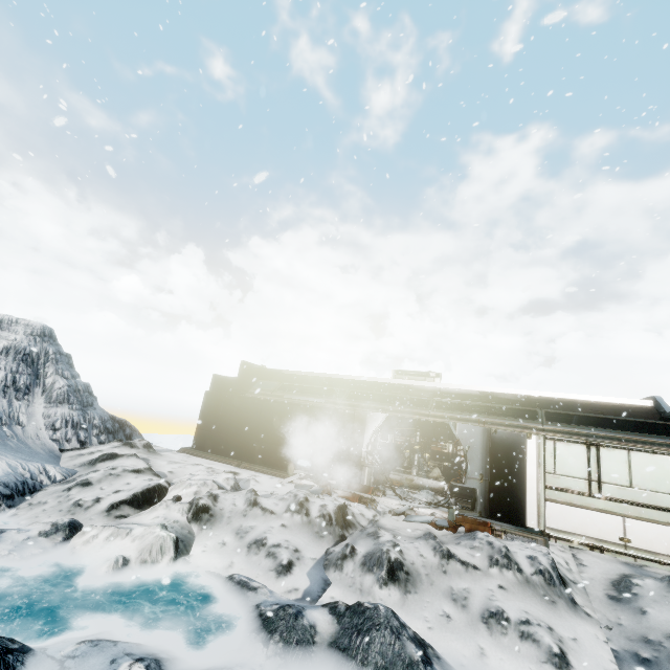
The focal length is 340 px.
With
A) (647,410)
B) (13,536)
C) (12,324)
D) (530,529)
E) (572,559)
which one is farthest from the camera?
(12,324)

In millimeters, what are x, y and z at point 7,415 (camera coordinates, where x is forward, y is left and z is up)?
(12070, 11787, -2886)

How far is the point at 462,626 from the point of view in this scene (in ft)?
19.4

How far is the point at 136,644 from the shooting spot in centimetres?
465

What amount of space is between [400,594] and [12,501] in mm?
9749

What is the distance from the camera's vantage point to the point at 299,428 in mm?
13891

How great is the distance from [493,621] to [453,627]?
715 mm

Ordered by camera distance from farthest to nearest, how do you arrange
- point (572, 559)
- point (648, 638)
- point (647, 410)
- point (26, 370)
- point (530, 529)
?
point (26, 370)
point (647, 410)
point (530, 529)
point (572, 559)
point (648, 638)

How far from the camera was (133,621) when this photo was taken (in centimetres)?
545

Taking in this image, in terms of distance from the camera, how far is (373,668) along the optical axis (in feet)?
15.6

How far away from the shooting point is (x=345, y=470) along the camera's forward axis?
12789 millimetres

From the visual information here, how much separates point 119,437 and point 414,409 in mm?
13355

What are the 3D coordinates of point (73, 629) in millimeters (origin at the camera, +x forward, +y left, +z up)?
(5008, 3905, -4405)

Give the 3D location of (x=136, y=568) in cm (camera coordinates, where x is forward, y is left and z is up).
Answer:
(663, 393, -463)

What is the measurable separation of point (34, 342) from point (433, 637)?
1768 centimetres

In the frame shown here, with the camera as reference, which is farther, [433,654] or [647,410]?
[647,410]

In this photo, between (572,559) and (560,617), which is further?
(572,559)

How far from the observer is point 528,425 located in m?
11.0

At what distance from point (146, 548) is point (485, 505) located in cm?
933

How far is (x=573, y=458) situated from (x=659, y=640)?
4620mm

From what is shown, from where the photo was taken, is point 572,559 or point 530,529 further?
point 530,529

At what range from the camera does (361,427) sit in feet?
41.0

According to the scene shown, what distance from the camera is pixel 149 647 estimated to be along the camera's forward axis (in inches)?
184
